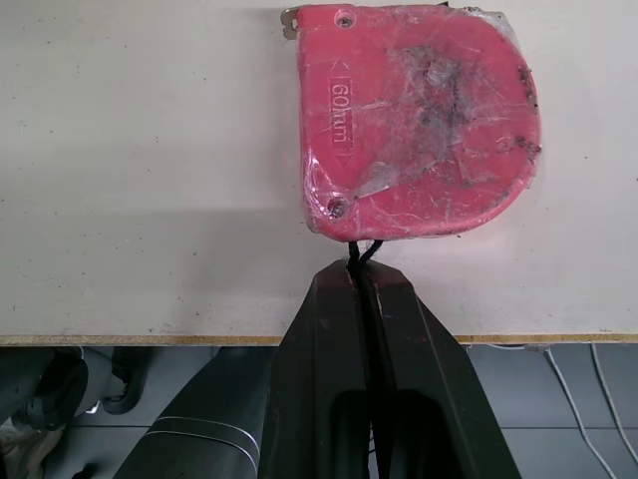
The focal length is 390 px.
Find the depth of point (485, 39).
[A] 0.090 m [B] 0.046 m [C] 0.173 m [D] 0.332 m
A
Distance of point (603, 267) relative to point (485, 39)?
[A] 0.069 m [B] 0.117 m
A
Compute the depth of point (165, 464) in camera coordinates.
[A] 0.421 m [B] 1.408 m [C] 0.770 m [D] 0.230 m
D
